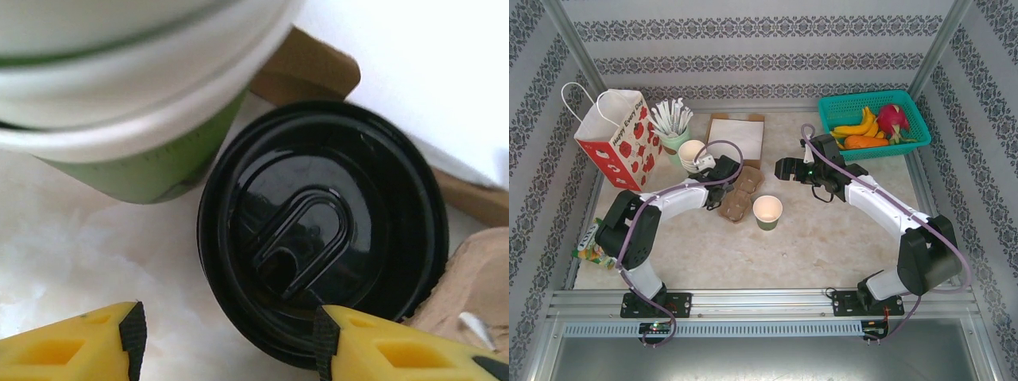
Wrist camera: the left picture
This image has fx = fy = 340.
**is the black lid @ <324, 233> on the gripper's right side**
yes

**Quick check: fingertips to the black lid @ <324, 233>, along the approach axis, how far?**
4.1 centimeters

